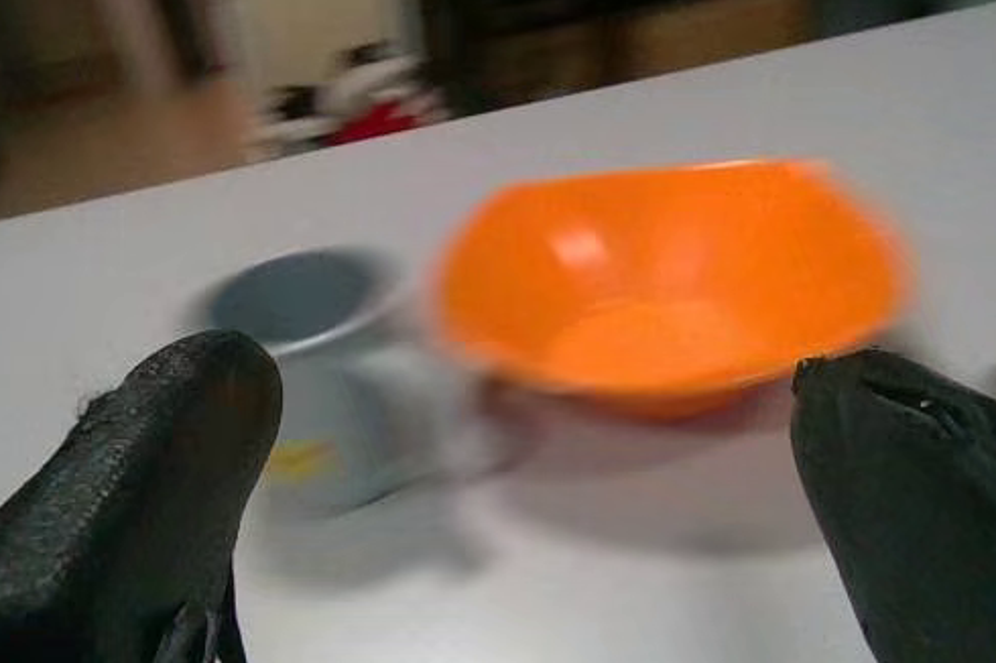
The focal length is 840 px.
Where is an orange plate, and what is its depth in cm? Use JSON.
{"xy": [665, 289], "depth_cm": 41.3}
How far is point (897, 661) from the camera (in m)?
0.08
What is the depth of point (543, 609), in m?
0.29
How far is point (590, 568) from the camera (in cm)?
29.8
